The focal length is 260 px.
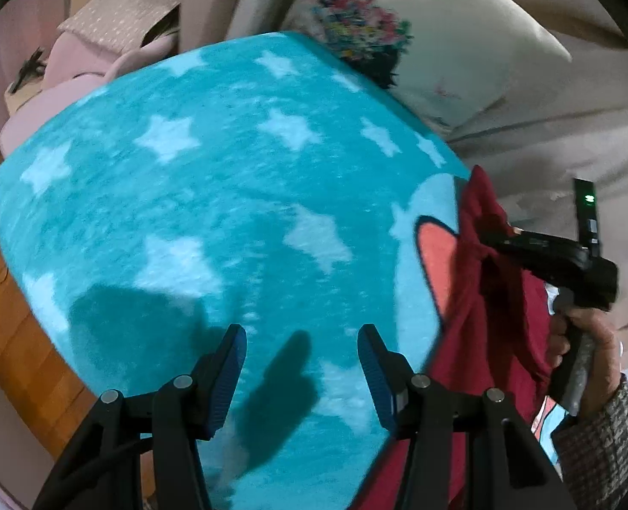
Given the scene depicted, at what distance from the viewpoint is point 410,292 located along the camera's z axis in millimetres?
210

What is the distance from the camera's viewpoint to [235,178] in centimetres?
17.8

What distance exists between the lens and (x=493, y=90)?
22.6 cm

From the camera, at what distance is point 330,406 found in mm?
149

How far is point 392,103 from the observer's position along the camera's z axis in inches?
12.72

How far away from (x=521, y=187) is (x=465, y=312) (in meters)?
0.327

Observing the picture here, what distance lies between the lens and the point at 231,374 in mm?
92

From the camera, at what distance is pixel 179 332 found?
12.9cm

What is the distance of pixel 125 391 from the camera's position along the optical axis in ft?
0.336

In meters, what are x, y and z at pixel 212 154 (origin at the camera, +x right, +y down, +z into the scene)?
(-0.076, -0.076, 0.178)

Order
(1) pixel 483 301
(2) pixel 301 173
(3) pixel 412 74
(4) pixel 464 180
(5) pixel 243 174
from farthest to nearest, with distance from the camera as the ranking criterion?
(4) pixel 464 180, (3) pixel 412 74, (1) pixel 483 301, (2) pixel 301 173, (5) pixel 243 174

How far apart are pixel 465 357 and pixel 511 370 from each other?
0.377ft

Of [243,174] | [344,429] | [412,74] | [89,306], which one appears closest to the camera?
[89,306]

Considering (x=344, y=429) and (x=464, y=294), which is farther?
(x=464, y=294)

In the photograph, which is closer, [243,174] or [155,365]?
[155,365]

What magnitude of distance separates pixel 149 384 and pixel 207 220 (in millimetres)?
108

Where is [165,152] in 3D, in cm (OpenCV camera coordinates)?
(-11.0, -7.7, 16.2)

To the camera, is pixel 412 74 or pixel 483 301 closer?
pixel 483 301

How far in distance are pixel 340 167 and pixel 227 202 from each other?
0.109 m

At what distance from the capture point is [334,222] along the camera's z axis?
0.657 ft

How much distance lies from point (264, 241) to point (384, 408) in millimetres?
126

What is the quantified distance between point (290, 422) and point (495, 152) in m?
0.479

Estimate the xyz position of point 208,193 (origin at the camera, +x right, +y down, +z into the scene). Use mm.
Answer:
(-72, -42, 166)
